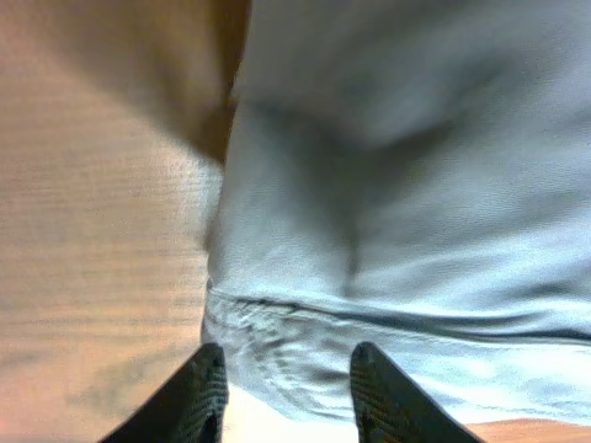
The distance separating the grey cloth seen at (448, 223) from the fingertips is 0.069 m.
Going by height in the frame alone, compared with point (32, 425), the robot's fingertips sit higher.
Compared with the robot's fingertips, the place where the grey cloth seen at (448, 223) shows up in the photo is higher.
